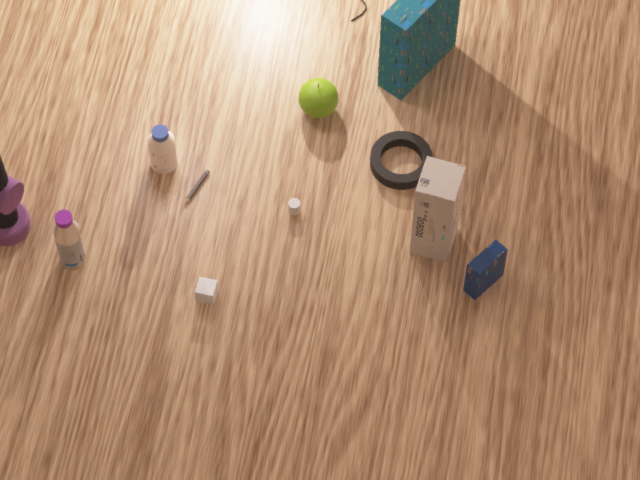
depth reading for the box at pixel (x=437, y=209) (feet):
9.9
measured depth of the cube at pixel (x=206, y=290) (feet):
10.1
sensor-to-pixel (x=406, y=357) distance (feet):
10.0
